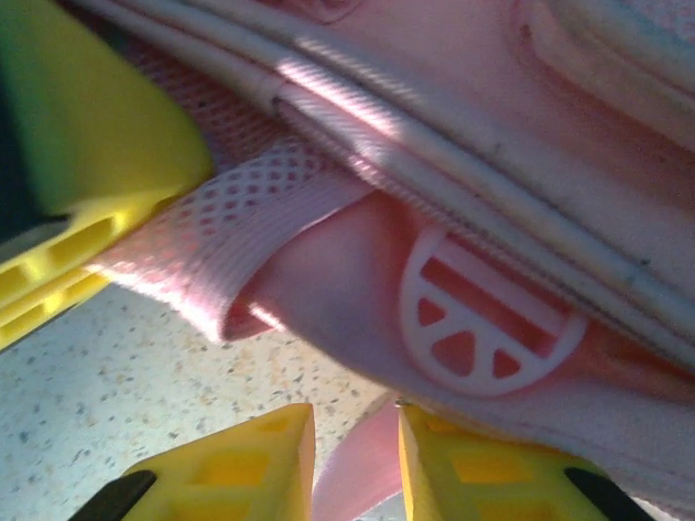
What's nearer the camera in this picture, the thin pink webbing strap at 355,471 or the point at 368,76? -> the point at 368,76
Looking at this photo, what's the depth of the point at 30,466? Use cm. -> about 16.2 cm
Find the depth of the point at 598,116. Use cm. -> about 7.8 cm
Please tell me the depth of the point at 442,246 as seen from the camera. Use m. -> about 0.076 m
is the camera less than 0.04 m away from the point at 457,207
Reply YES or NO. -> NO
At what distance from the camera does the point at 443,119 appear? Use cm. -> about 7.3 cm
